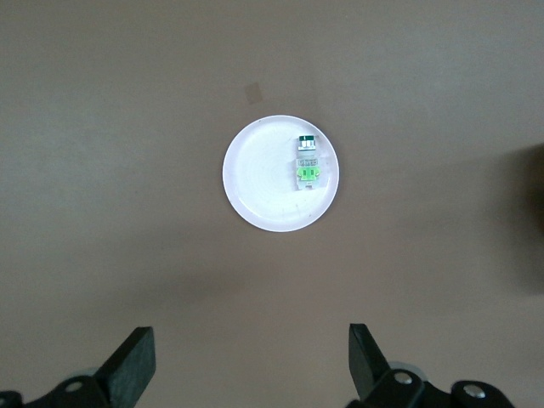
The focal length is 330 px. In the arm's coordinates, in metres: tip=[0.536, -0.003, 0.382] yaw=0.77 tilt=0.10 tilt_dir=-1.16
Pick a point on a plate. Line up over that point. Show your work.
Plate: pixel (259, 165)
Spot straight below the gripper: (276, 202)
Offset right in the picture: about -0.026 m
Offset up in the picture: about 0.062 m
Picture right, in the arm's axes = (cos(yaw), sin(yaw)) = (cos(0.77), sin(0.77)) = (0.718, 0.696)
Picture up, in the arm's axes = (-sin(yaw), cos(yaw)) = (-0.696, 0.718)
Move = offset right * picture right + offset up * picture up = -0.026 * (0.718, 0.696) + 0.062 * (-0.696, 0.718) = (-0.062, 0.026) m
Target = tip + move = (0.536, -0.003) + (-0.062, 0.026) = (0.474, 0.023) m
Distance to move = sqrt((-0.062)^2 + 0.026^2) = 0.067 m
Already lined up (within 0.02 m)? 0.067 >= 0.02, so no
